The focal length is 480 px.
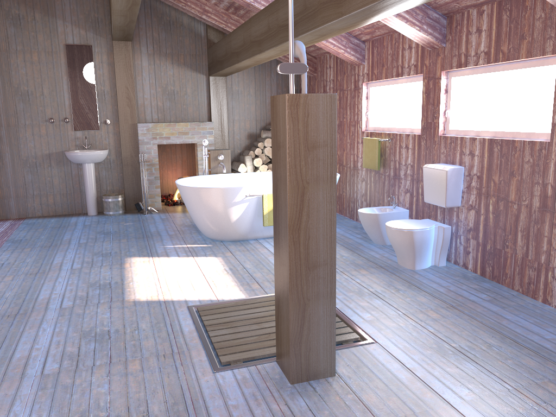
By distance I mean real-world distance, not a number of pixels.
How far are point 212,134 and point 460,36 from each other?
417cm

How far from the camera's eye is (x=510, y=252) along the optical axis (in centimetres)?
377

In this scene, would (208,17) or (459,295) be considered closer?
(459,295)

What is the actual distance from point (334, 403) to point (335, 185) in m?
1.06

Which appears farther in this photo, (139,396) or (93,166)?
(93,166)

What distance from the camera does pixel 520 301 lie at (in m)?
3.55

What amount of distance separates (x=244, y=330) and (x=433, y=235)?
2075 millimetres

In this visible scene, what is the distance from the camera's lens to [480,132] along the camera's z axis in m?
4.07

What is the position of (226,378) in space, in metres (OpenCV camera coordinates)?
(-0.28, 0.91, 2.58)

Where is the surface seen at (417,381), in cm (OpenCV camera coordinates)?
(73, 90, 252)

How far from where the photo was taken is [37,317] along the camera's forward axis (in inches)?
135

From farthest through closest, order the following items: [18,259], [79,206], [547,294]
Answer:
[79,206] → [18,259] → [547,294]

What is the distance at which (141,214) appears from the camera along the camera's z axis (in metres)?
7.02

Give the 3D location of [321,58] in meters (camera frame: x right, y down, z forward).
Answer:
(0.63, -2.18, 7.00)

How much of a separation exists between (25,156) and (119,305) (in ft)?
14.0

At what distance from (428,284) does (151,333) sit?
2.21 meters

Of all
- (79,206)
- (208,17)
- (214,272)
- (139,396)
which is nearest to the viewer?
(139,396)

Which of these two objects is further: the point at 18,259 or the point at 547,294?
the point at 18,259

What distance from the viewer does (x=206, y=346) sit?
2929 millimetres

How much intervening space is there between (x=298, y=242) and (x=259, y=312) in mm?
1218

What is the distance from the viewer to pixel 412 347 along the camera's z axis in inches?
113

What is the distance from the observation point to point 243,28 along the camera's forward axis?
17.4 ft

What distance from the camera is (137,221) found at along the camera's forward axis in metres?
6.52
